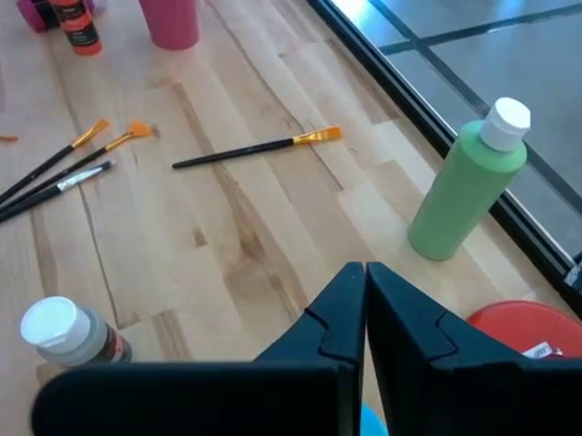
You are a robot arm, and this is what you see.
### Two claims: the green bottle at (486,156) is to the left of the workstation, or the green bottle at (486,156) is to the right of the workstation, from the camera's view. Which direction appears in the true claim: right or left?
Right

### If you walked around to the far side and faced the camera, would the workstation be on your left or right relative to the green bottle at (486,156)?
Right

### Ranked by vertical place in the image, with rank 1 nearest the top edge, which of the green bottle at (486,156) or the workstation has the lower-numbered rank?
The green bottle

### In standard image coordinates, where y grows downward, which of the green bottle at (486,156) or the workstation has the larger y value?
The workstation

